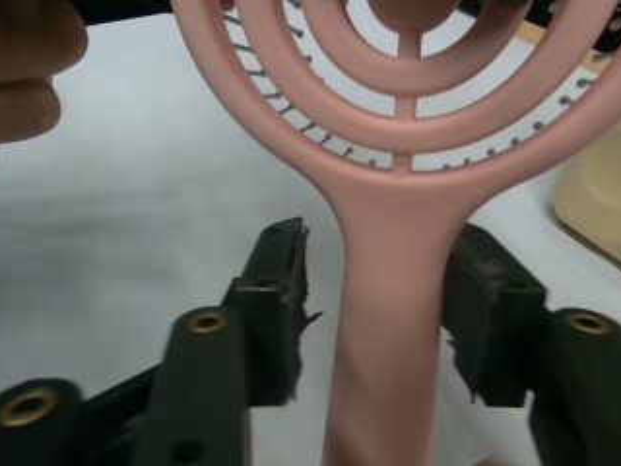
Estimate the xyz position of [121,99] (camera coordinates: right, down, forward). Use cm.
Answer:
(-13.7, -9.7, 31.2)

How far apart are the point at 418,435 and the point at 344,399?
0.057 feet

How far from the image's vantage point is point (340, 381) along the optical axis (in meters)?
0.089

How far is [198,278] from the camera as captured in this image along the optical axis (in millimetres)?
204

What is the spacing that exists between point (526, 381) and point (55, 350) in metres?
0.181

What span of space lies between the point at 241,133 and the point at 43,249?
0.135 meters

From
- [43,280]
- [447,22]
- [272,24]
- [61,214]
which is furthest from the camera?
[447,22]

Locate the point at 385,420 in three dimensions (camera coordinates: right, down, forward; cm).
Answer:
(1.5, 3.8, 8.5)

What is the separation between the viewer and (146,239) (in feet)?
0.724

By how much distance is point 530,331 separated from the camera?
0.068 metres

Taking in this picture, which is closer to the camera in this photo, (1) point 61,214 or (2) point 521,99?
(2) point 521,99

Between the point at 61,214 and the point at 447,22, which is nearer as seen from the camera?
the point at 61,214

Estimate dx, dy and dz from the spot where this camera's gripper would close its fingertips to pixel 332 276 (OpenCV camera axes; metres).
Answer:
(-0.003, 0.015, 0.094)

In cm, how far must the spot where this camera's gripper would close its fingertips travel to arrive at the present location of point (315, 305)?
8.7

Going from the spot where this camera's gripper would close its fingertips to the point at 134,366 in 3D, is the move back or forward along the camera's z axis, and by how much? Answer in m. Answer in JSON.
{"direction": "forward", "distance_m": 0.062}

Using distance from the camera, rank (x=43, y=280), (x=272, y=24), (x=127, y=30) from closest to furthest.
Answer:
(x=272, y=24), (x=43, y=280), (x=127, y=30)

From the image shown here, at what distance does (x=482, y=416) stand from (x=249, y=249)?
12.9 centimetres

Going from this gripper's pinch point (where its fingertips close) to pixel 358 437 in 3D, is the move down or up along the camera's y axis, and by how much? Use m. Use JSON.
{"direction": "down", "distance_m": 0.037}

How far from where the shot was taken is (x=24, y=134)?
10.7 cm

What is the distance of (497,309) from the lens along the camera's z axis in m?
0.067

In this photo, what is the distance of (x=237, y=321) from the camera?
0.069 metres

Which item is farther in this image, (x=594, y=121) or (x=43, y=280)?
(x=43, y=280)

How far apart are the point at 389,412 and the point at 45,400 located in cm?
6.0

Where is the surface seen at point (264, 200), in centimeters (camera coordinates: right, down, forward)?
(-2.6, -1.8, 24.1)

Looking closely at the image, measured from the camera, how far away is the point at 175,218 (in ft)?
0.758

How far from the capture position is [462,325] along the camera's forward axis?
0.249 feet

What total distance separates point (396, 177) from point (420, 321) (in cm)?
2.9
